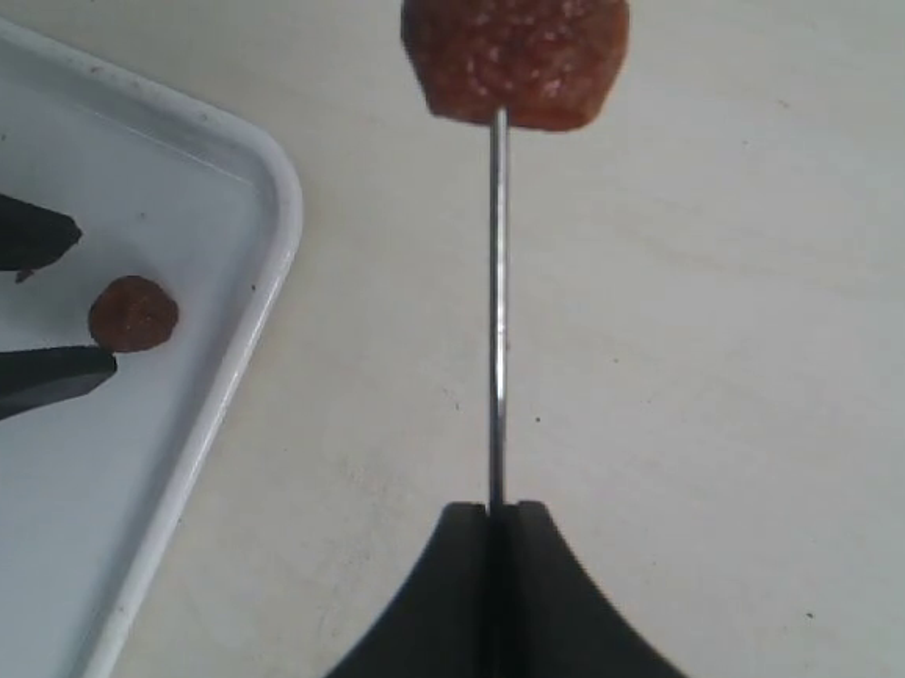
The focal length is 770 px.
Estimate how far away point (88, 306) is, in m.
0.243
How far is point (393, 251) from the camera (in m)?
0.214
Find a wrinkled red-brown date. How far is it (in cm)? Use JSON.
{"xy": [540, 58], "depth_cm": 9.8}
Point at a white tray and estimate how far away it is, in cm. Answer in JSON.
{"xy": [182, 196], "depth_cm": 23.5}
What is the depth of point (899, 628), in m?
0.170
